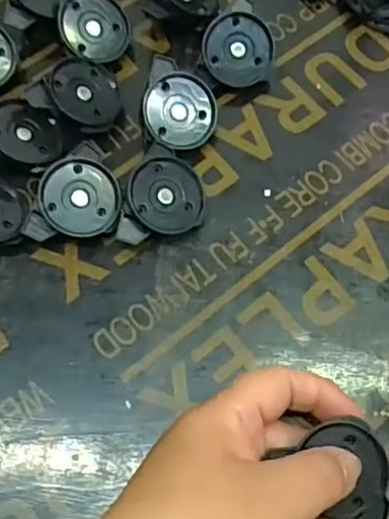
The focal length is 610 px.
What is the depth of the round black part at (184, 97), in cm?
34.8
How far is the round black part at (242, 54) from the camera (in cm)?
36.9
